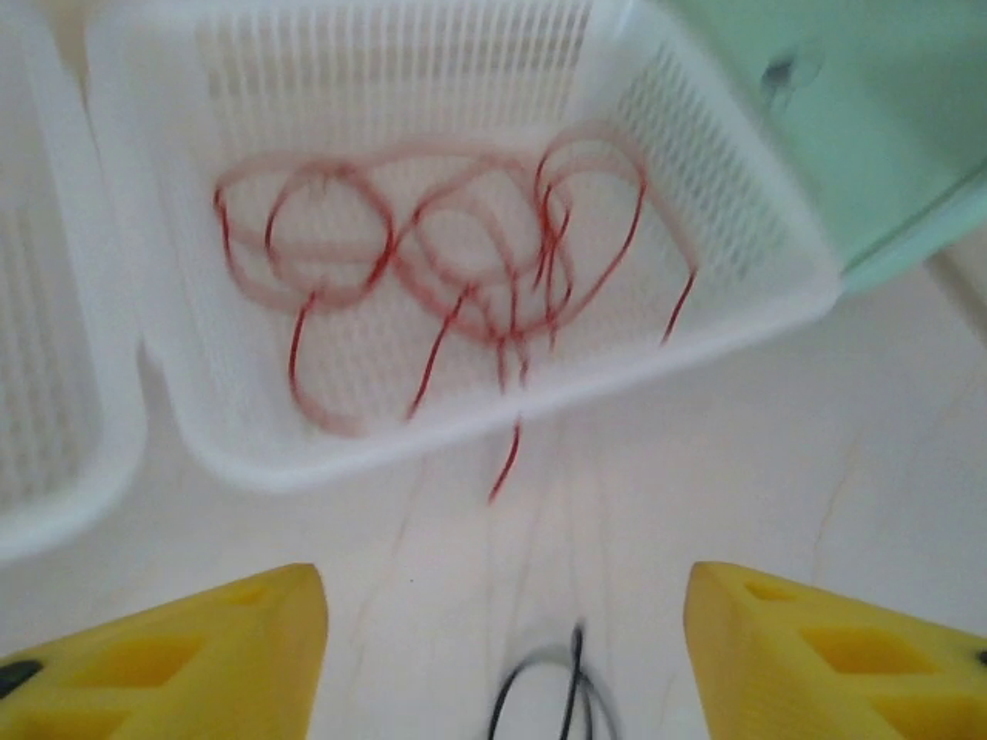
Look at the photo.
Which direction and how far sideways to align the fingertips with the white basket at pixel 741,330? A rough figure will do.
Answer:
12cm right
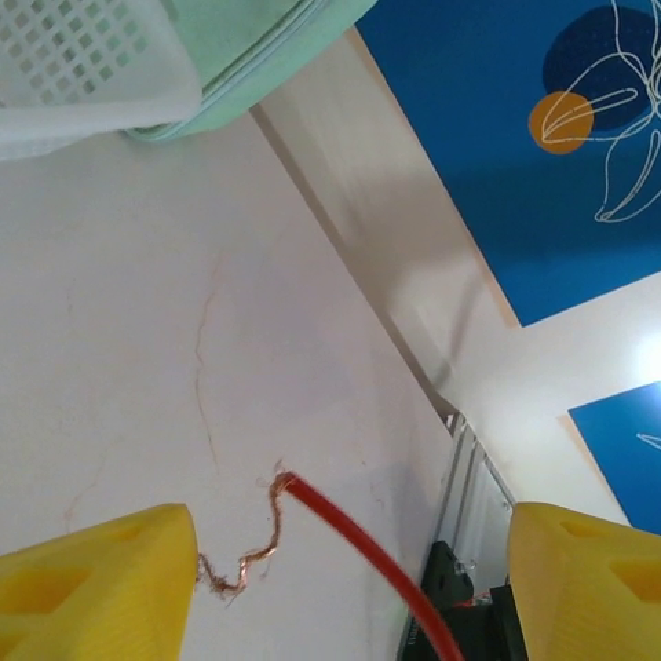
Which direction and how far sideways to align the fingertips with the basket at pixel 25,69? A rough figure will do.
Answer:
20cm left
